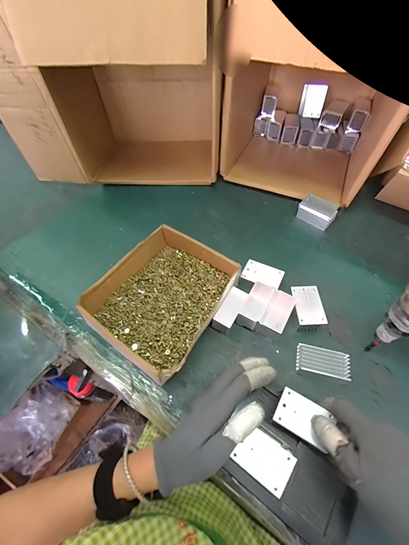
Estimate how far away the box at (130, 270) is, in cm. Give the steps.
Opposite edges: (206, 245), (117, 351)
True size ~ 23.1 cm
Size in pixels = sqrt((206 - 117)**2 + (351 - 245)**2) = 138 px
Focal length ~ 250 px
Distance from the camera = focal length * true size / size in pixels = 250 * 23.1 / 138 = 41.8 cm
